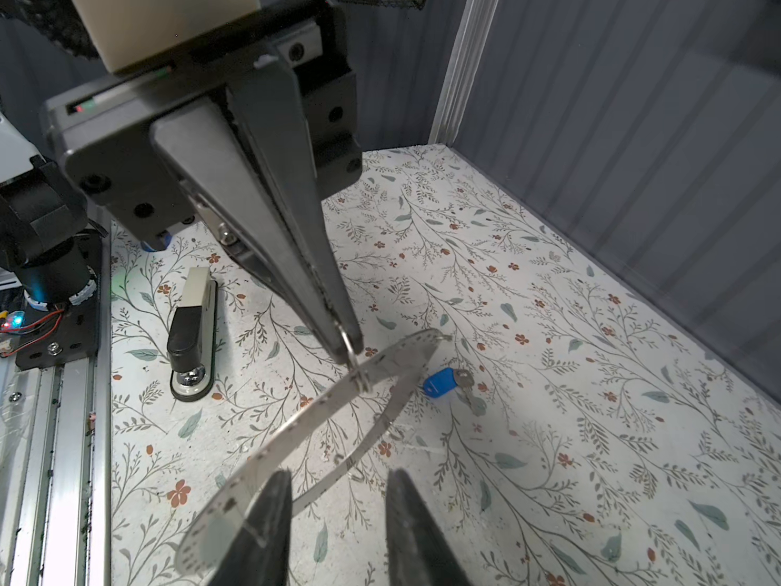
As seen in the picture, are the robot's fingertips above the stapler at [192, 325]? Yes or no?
No.
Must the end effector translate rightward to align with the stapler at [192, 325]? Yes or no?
No.
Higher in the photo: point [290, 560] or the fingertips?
The fingertips.
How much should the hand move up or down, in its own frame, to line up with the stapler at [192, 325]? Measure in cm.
down: 10.2
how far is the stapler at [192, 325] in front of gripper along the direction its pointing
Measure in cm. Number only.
23.7
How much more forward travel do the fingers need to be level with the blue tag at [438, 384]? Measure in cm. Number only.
24.5
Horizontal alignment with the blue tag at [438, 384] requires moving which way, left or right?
right
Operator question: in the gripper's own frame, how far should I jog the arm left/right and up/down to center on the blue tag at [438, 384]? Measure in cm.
right: 11.3, down: 18.2
